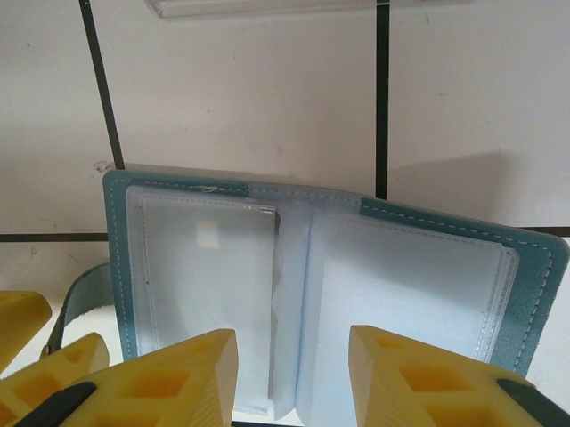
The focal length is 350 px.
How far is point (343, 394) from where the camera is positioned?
13.8 cm

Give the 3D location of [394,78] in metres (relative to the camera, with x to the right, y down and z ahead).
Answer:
(0.035, -0.045, 0.113)

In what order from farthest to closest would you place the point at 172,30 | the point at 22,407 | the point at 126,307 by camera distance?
the point at 126,307
the point at 172,30
the point at 22,407

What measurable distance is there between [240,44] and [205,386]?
0.10 meters

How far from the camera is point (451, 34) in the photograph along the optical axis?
10.7 centimetres

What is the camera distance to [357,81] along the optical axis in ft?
0.38

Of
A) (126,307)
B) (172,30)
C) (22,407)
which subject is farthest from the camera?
(126,307)

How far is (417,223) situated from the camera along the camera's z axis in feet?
0.38

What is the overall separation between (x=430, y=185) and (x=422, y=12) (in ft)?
0.18

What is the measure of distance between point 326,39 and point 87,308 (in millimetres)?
149

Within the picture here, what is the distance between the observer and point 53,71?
0.13 meters

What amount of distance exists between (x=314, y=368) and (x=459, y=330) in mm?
56

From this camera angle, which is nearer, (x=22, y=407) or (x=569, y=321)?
(x=22, y=407)

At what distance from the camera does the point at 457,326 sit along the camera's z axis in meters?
0.12

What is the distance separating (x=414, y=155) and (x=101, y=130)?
4.58 inches

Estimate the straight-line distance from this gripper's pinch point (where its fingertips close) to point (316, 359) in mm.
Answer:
52

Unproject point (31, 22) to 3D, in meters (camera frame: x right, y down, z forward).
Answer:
(-0.091, -0.070, 0.125)

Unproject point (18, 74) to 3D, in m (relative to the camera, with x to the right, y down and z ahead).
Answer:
(-0.101, -0.054, 0.132)

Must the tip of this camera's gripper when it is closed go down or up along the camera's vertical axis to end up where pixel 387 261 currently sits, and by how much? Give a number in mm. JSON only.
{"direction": "up", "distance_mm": 19}

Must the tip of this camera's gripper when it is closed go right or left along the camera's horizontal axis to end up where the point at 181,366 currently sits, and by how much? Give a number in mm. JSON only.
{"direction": "left", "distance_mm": 23}

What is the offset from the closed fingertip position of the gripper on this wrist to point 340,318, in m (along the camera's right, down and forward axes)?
(0.019, 0.003, 0.038)

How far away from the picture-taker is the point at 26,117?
0.450 feet

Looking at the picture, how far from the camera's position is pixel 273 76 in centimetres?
11.9

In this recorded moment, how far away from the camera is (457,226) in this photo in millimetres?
111

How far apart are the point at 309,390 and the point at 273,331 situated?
0.03m

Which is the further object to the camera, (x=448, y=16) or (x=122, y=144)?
(x=122, y=144)
